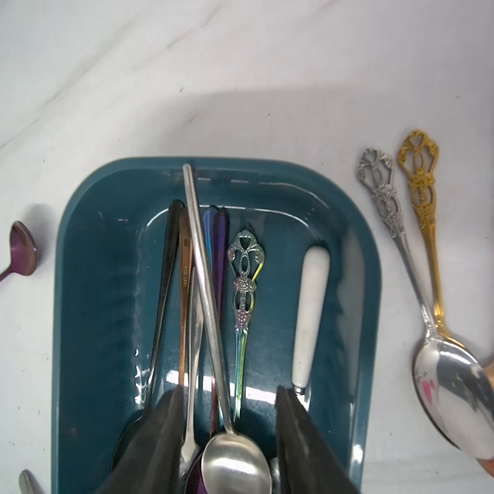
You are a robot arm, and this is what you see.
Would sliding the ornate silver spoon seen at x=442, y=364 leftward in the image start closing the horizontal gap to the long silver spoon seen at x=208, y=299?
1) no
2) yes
2
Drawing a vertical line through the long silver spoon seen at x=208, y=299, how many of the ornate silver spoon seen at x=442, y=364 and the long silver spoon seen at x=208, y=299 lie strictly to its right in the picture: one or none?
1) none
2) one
2
